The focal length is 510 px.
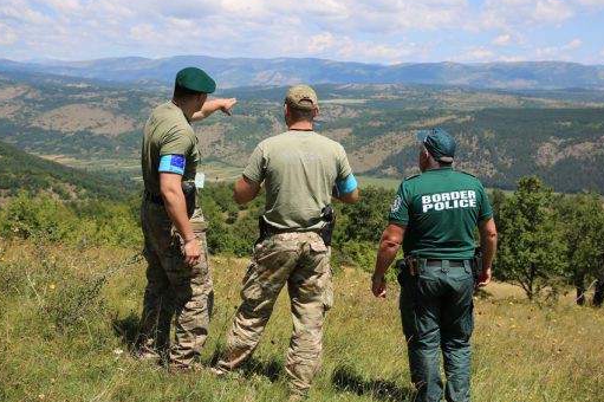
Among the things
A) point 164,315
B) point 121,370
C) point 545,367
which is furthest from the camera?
point 545,367

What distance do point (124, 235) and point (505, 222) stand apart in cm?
2689

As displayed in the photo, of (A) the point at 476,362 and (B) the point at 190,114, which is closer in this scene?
(B) the point at 190,114

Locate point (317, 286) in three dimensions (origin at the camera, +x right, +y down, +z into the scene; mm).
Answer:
(121, 669, 4004)

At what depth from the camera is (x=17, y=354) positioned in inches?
149

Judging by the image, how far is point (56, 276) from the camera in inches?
211

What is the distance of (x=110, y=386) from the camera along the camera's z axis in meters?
3.43

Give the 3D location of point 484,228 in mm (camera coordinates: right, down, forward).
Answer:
(1516, 231, 4237)

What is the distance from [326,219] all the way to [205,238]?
106 cm

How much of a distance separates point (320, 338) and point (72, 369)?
1834 mm

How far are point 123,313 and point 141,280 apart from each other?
1.27 m

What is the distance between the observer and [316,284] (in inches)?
158

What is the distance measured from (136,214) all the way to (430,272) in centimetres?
7589

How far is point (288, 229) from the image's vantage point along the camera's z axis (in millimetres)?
3938

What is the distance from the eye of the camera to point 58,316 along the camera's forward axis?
15.0ft

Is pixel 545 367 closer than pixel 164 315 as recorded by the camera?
No

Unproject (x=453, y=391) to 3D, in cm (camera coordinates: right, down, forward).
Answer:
(115, 145, 388)

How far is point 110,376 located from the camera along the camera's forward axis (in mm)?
3651

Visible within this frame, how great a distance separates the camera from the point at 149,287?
450 cm

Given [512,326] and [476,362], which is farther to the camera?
[512,326]

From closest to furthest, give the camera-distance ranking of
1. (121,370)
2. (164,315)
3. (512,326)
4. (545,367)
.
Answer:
(121,370) < (164,315) < (545,367) < (512,326)

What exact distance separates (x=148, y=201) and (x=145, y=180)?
0.18 meters

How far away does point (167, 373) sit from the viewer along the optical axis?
385 cm
